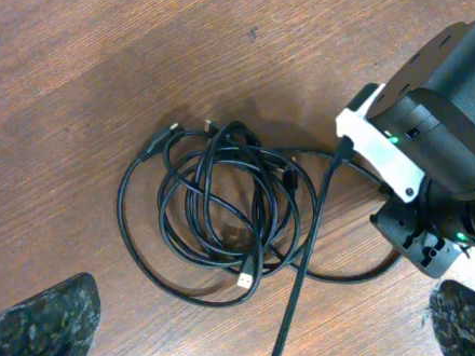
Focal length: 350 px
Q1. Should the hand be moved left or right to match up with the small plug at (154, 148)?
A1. Should be left.

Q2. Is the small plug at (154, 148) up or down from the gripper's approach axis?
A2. Shift down.

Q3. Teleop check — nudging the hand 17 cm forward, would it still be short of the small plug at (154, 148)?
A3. yep

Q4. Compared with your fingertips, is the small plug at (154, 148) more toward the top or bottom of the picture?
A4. The small plug at (154, 148) is closer to the top edge than the fingertips.

